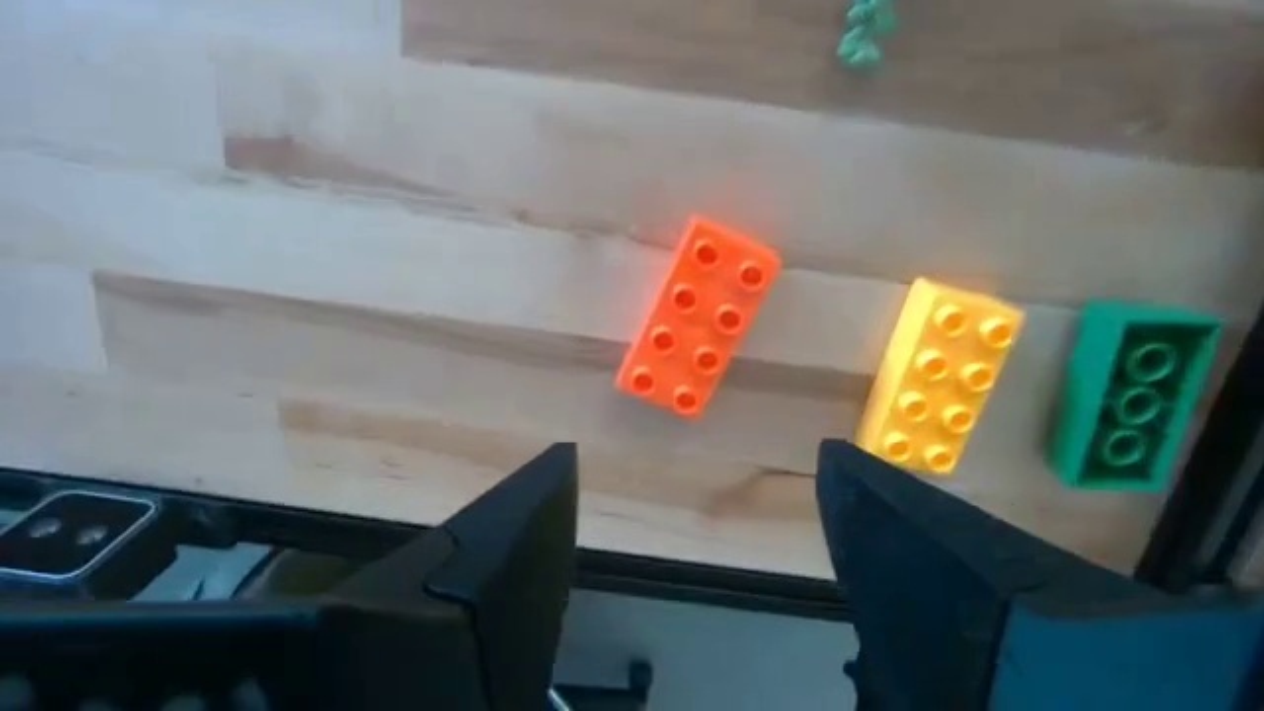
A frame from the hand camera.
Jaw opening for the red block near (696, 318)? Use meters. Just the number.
0.03

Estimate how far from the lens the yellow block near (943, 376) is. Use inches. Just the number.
8

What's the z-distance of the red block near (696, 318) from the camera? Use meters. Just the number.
0.22

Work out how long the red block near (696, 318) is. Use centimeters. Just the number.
7

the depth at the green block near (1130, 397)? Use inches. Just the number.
9

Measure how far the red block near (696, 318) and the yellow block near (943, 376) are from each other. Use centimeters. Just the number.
8

